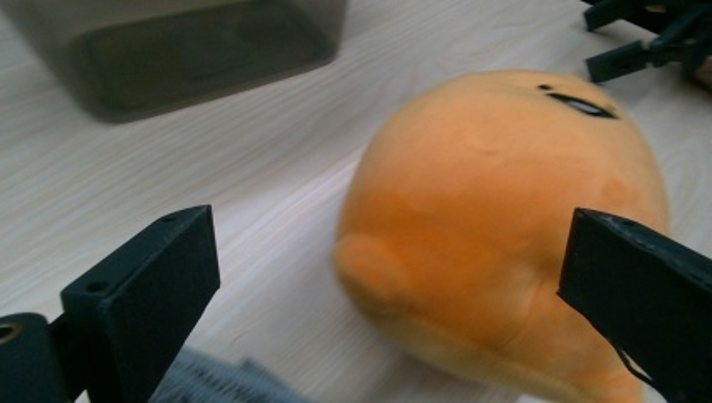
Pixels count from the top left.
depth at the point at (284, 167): 24 cm
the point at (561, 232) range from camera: 10 cm
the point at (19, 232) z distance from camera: 19 cm
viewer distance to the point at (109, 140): 23 cm
